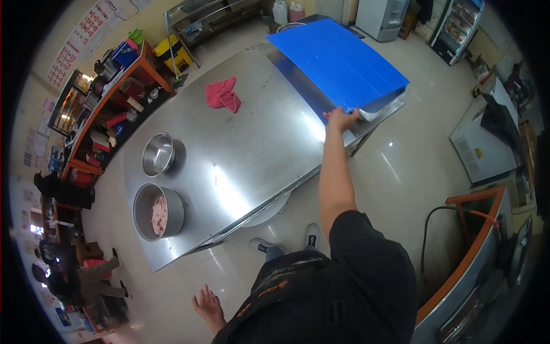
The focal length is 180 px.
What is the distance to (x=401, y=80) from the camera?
561 millimetres

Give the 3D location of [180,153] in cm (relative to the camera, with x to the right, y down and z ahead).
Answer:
(-45.9, -9.5, 72.0)

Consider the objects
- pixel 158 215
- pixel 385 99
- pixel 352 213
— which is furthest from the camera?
pixel 158 215

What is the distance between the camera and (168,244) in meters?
0.636

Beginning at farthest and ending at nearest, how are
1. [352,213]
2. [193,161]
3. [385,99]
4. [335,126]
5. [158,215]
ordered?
[193,161] → [158,215] → [385,99] → [335,126] → [352,213]

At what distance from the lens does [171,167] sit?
731 millimetres

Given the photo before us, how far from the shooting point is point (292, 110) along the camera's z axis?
2.265 feet

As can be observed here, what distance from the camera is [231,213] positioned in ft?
2.069

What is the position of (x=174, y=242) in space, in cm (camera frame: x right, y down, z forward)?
(-46.5, 29.9, 63.5)

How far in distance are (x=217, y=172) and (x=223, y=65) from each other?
658mm

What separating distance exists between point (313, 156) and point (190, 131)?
1.956ft

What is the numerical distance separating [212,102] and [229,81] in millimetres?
145

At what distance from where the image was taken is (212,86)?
2.620 feet

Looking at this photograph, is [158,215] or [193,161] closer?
[158,215]

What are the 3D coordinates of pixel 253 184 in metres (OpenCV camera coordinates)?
(-0.096, 0.037, 0.648)

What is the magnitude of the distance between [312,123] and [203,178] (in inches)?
19.27

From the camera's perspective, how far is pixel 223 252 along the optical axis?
1.470 metres

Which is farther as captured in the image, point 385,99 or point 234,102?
point 234,102

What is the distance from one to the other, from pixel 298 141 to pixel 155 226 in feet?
2.309

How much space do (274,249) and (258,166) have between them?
2.795 ft

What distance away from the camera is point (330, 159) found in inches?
17.39

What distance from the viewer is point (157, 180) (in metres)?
0.710
